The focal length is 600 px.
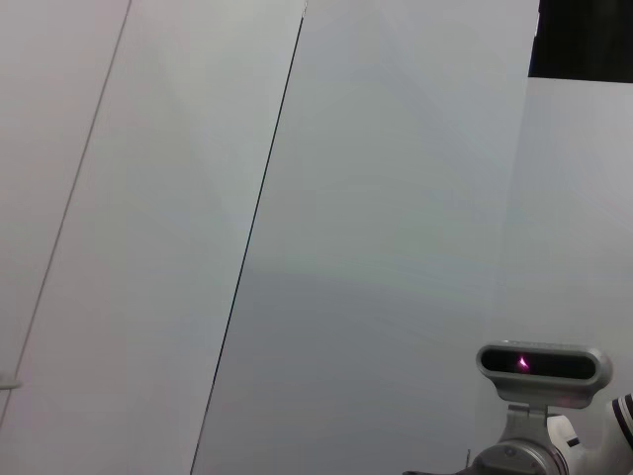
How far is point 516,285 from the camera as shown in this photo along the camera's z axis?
49.57 inches

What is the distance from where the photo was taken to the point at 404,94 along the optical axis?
101.0cm

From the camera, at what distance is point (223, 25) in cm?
86.9

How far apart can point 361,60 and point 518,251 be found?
21.50 inches

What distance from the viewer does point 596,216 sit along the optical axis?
1295 millimetres

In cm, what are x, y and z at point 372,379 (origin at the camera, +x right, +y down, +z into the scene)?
(9.3, 20.9, 90.4)

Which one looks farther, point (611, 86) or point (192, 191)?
point (611, 86)

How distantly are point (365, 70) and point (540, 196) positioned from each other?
0.56 meters

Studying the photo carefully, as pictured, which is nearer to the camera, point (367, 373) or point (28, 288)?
point (28, 288)

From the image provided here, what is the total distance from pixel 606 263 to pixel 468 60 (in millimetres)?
542

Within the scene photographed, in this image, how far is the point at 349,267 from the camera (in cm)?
95.4

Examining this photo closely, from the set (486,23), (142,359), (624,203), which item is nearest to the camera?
(142,359)

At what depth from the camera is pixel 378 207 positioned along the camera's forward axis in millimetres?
969

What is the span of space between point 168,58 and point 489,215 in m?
0.52

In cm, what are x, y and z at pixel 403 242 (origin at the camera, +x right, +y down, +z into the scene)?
(14.6, 0.4, 94.5)

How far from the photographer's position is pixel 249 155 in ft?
3.22

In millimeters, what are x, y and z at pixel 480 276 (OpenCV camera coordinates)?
(255, 55, 907)

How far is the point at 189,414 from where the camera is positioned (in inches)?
35.93

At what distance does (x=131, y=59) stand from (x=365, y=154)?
16.66 inches

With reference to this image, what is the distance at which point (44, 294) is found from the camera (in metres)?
0.63

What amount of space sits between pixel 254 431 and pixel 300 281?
24.0 centimetres

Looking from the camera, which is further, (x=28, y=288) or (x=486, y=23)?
(x=486, y=23)

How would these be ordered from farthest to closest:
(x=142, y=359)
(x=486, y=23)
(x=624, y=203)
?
(x=624, y=203)
(x=486, y=23)
(x=142, y=359)
